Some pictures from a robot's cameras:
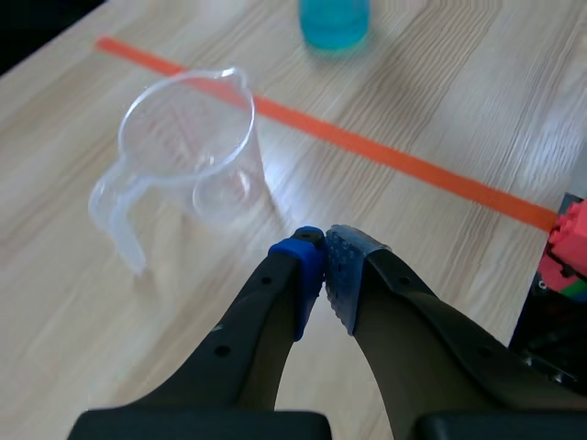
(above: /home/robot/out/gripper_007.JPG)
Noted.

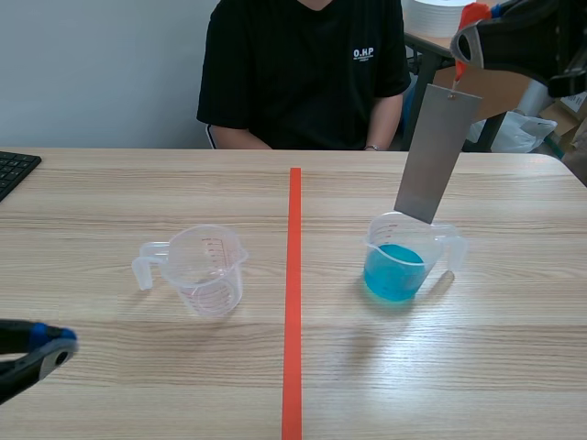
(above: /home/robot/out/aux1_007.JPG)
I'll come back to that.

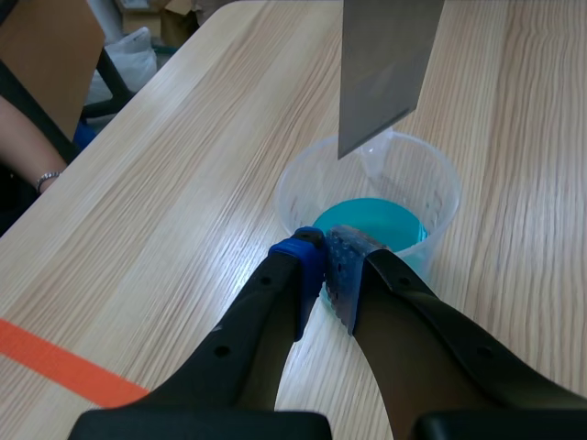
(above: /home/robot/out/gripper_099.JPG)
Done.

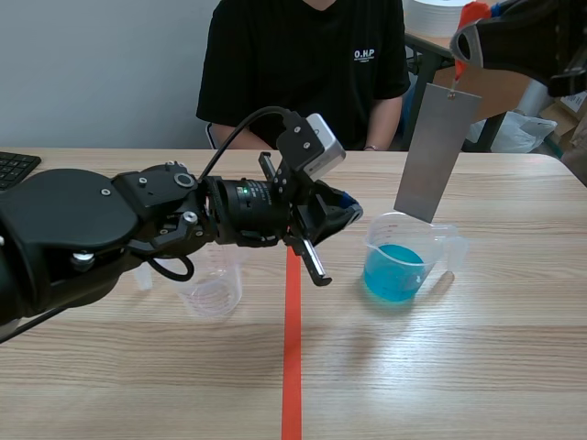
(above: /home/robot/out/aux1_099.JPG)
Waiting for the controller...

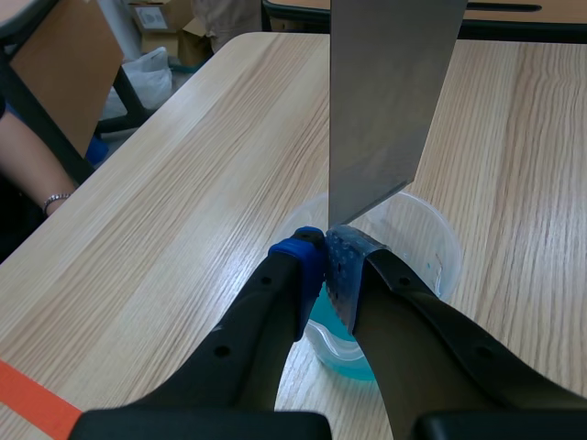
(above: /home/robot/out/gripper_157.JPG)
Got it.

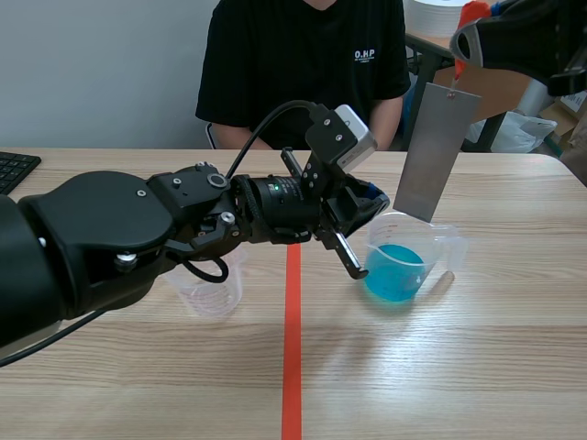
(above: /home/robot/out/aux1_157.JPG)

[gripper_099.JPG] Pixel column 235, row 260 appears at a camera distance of 279 millimetres.
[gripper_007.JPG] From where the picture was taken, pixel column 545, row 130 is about 309 millimetres away.
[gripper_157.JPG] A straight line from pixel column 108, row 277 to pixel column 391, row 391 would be 284 millimetres long.
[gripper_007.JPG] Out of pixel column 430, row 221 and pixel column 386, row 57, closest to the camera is pixel column 430, row 221.
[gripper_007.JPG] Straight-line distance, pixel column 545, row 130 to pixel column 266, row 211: 251 millimetres.
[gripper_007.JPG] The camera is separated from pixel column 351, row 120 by 336 millimetres.
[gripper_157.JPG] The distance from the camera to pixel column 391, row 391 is 91 millimetres.
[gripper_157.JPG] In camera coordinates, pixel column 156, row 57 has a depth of 1748 millimetres.
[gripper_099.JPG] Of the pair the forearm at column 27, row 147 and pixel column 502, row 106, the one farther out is the forearm at column 27, row 147.
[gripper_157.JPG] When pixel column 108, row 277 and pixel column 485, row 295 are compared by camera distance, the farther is pixel column 108, row 277.
